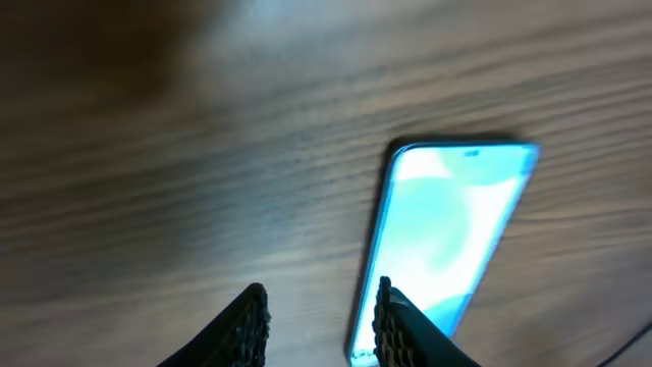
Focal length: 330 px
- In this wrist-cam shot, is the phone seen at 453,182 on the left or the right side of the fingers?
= right
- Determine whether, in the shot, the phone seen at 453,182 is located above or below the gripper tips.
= above
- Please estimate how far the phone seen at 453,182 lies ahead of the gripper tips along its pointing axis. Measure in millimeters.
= 63
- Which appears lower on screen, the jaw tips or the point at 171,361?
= the point at 171,361
